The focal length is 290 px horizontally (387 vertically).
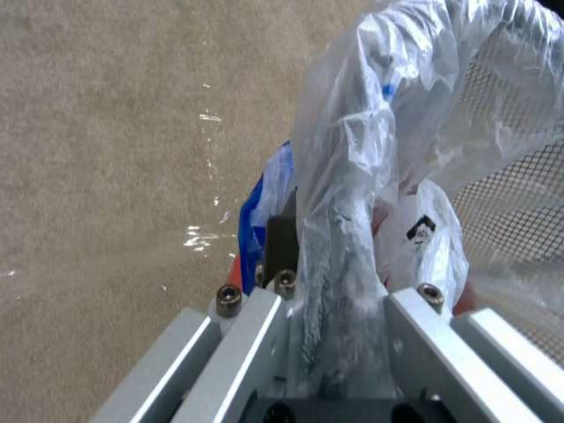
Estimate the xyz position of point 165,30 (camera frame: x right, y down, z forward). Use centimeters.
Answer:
(-22.6, -26.3, 55.6)

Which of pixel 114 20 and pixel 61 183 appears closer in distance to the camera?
pixel 61 183

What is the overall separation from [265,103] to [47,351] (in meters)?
0.464

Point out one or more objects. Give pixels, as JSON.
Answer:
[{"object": "clear liner", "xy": [376, 147]}]

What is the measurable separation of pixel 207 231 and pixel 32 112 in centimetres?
27.8

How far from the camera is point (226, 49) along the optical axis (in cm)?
60.4

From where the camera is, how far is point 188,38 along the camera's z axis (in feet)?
1.878

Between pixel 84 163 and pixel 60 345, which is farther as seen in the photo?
pixel 84 163

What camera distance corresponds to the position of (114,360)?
36.4 centimetres

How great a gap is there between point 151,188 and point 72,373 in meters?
0.208

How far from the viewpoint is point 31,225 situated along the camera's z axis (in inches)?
14.50

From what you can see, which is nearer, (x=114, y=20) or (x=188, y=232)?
(x=188, y=232)

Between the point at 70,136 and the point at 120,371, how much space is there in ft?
0.872

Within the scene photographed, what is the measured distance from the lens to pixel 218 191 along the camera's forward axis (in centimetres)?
49.3

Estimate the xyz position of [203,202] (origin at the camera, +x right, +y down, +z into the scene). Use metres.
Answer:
(-0.129, -0.011, 0.476)

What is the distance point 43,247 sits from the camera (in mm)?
367

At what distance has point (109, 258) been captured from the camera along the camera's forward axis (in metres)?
0.395

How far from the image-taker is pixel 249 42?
2.107ft
